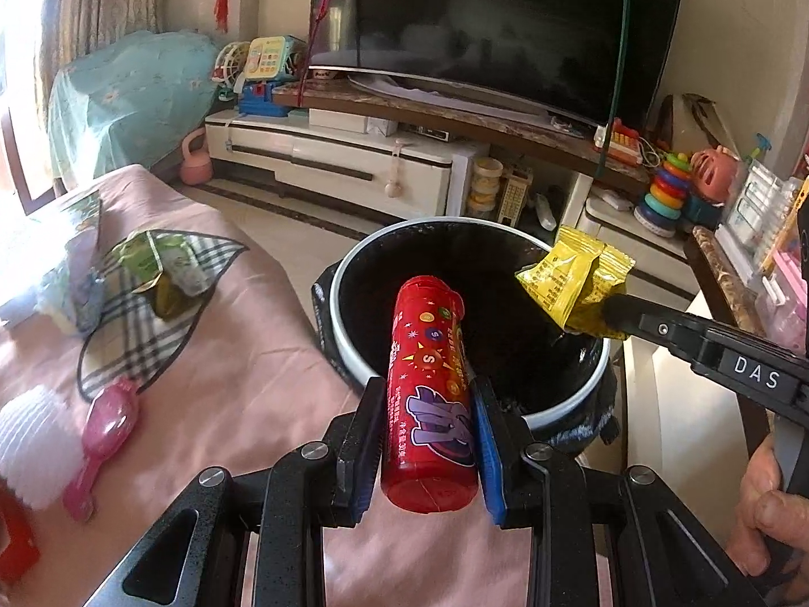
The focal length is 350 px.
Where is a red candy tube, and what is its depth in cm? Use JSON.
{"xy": [428, 461], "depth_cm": 8.2}
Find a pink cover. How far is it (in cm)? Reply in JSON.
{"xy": [414, 586], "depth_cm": 12.3}
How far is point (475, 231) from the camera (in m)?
0.315
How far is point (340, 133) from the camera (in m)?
1.054
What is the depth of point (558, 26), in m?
0.741
